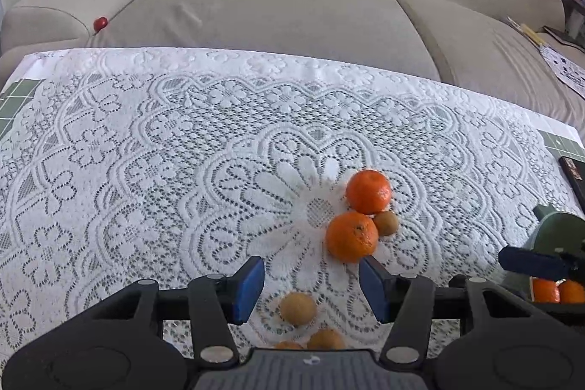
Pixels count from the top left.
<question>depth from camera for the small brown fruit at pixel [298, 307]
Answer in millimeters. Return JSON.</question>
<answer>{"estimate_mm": 224}</answer>
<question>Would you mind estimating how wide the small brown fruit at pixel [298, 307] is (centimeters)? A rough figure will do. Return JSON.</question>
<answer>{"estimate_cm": 3}</answer>
